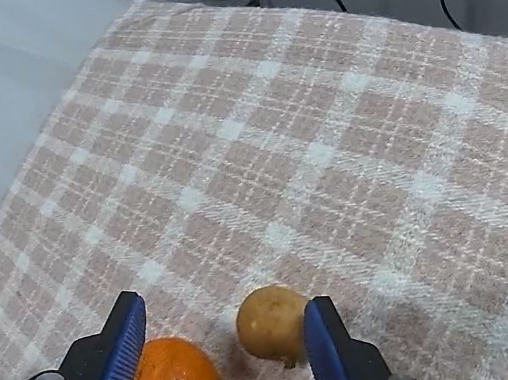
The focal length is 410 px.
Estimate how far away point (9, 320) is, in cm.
22.5
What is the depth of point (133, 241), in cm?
20.1
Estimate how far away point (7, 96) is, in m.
0.27
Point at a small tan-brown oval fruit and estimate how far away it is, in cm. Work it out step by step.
Pixel: (271, 314)
Edge pixels: (269, 359), (273, 285)
Apparent size = √((273 - 269)² + (359 - 285)²) = 74 px
True size ≈ 2.5 cm
Depth = focal length · true size / apparent size = 410 · 2.5 / 74 = 13.9 cm
